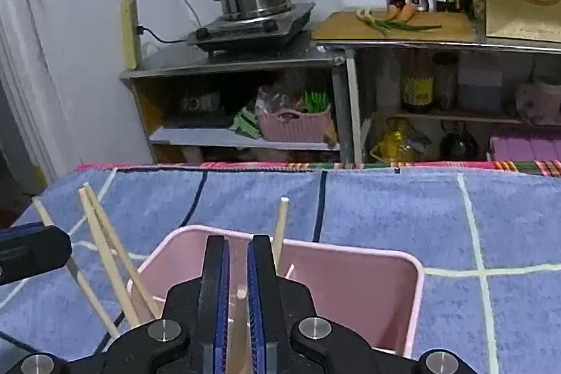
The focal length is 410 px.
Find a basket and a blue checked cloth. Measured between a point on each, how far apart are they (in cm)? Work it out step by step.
Basket: pixel (287, 124), depth ≈ 120.4 cm
Blue checked cloth: pixel (530, 295), depth ≈ 26.9 cm
Offset in the image plane ≈ 21.9 cm
Depth offset = 120.4 − 26.9 = 93.5 cm
Distance = √(offset in the image plane² + depth offset²) = √(21.9² + 93.5²) = 96.0 cm
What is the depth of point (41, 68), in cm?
109.3
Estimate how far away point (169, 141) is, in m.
1.429
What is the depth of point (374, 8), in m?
1.354
